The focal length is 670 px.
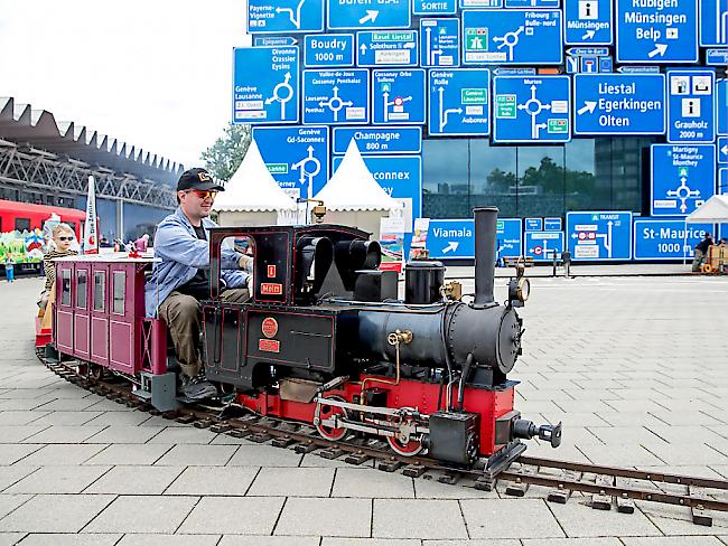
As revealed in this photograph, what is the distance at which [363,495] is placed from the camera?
4.43 metres

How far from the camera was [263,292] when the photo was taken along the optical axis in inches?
216

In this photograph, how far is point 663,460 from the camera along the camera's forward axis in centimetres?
514

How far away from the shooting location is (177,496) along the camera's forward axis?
4414 mm

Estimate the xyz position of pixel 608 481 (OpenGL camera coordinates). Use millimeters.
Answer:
(1704, -1454, -4637)

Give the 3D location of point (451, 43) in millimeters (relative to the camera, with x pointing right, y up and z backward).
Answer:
(4007, 10491, -30359)

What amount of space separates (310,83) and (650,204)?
669 inches

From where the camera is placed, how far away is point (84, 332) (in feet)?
24.6

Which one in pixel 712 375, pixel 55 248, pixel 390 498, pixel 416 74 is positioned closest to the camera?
pixel 390 498

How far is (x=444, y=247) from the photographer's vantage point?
103 feet

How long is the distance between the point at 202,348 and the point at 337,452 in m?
1.77

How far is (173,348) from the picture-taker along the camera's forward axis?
6.53 meters

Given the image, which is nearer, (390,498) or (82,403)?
(390,498)

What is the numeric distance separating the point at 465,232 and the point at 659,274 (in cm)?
879

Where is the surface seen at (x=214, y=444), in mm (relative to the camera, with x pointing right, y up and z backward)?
(-1257, -1445, -5598)

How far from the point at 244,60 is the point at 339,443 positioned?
1057 inches

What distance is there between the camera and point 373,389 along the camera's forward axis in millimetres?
5148

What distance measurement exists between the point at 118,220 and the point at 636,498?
44.9 m

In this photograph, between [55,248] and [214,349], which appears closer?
[214,349]

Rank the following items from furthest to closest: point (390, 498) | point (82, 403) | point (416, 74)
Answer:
1. point (416, 74)
2. point (82, 403)
3. point (390, 498)

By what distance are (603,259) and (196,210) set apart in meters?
28.6

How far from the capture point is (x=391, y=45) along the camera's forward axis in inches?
1180

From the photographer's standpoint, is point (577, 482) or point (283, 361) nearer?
point (577, 482)
